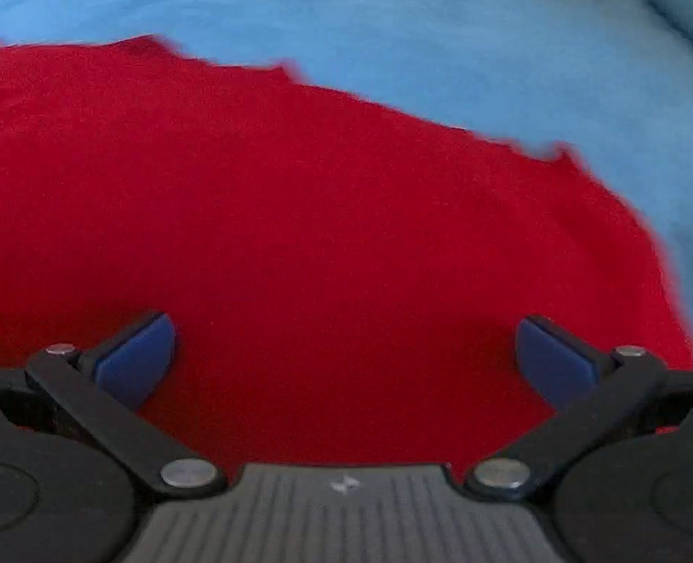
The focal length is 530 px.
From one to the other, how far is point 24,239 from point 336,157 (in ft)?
0.375

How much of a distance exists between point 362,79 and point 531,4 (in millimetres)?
397

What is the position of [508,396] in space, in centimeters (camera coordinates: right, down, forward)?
(4.1, 3.0, 12.9)

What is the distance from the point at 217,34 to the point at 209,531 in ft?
1.023

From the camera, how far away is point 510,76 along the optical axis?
332mm

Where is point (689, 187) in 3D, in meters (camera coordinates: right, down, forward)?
(0.201, -0.048, 0.261)

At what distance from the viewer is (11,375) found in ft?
0.272

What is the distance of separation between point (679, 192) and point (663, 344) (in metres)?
0.154

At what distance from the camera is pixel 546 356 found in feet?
0.374

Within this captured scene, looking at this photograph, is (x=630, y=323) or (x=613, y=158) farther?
(x=613, y=158)

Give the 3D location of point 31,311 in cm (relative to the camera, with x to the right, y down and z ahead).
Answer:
(-8.1, 1.0, 12.0)

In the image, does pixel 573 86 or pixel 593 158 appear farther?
pixel 573 86

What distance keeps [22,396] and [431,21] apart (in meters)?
0.413

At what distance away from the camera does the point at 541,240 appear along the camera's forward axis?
7.02 inches

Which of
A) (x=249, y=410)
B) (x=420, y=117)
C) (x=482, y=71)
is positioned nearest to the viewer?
(x=249, y=410)

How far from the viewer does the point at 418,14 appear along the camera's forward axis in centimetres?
40.9

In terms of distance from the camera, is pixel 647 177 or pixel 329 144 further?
pixel 647 177

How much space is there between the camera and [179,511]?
0.055 metres

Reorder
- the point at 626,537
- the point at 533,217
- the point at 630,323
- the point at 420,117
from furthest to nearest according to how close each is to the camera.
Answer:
the point at 420,117 → the point at 533,217 → the point at 630,323 → the point at 626,537

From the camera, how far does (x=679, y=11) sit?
66.1 centimetres

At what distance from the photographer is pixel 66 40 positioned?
0.261 meters

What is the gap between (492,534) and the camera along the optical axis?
52 mm

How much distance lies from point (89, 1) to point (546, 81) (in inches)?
13.42
